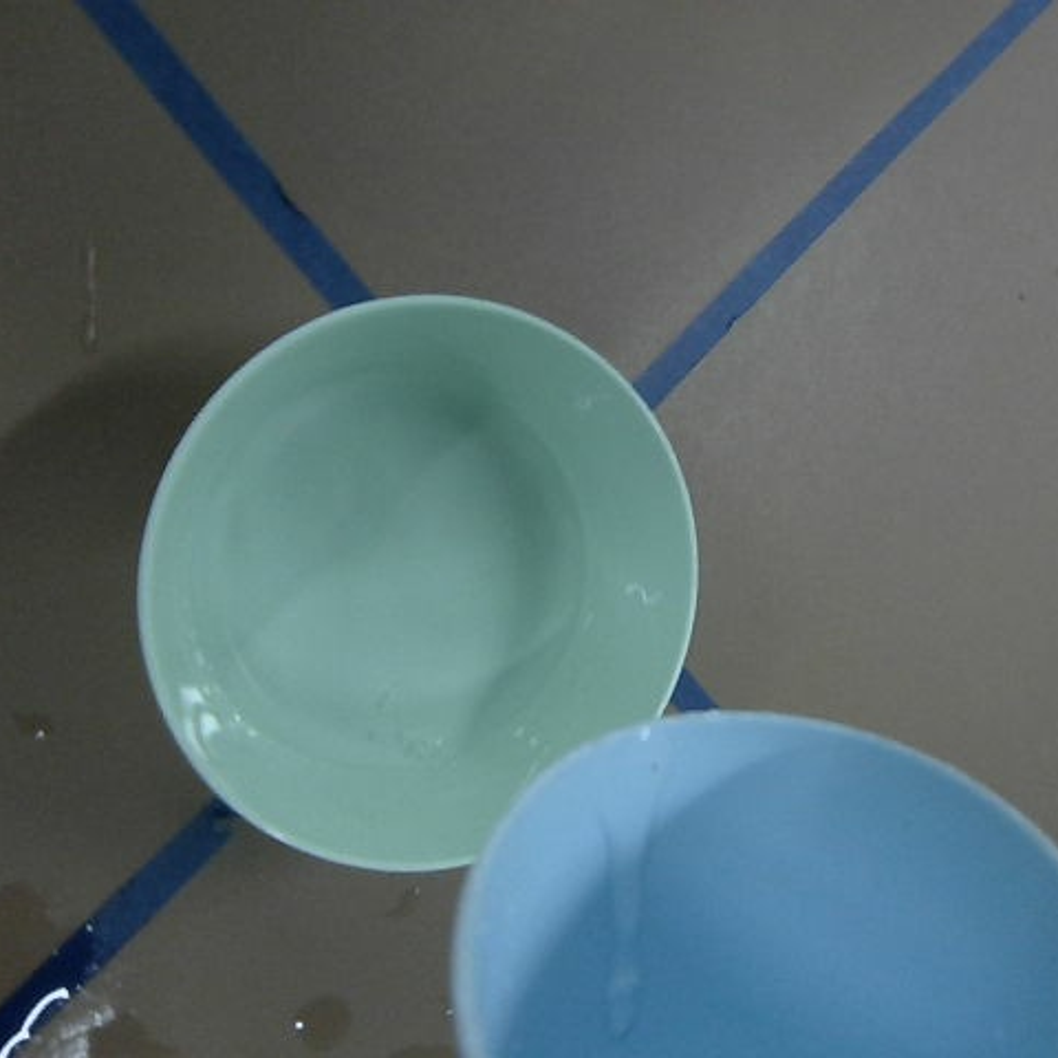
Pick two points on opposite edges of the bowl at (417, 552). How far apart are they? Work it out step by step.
True size: about 11.8 cm
Edges: (181, 747), (635, 397)
Apparent size = sqrt((635 - 181)^2 + (747 - 397)^2) = 573 px
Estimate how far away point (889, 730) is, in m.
0.331
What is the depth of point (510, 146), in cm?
26.0
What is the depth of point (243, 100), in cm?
22.9
